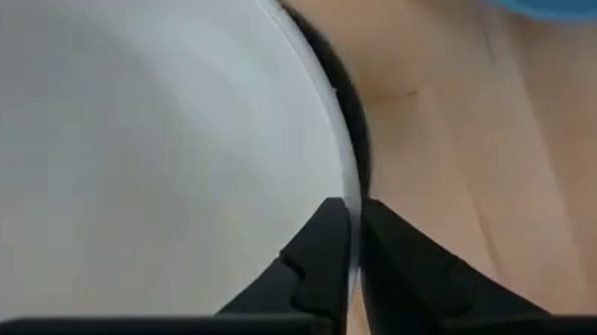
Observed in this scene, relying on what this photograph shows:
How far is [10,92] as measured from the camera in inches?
5.72

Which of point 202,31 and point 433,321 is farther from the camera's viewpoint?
point 202,31

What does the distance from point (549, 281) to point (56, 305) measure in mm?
251

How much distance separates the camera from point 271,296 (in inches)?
2.50

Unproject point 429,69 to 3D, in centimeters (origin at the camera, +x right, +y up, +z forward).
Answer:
(7.3, 5.5, 26.0)

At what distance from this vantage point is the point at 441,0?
0.826 feet

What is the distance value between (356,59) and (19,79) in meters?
0.17

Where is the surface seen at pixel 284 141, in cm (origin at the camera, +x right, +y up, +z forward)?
(-0.4, 0.7, 12.9)

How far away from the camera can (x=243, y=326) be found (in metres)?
0.04

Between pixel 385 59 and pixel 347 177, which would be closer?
pixel 347 177

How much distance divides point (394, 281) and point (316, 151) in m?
0.05

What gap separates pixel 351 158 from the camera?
0.335ft

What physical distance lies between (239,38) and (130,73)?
1.72 inches

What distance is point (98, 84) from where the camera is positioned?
0.484 feet

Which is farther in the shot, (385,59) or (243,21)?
(385,59)

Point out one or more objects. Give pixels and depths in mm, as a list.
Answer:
- black bowl (353,103): 271 mm
- white bowl (57,101): 149 mm

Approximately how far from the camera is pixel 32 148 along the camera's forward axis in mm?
153

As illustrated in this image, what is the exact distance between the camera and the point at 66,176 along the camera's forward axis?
15.7cm
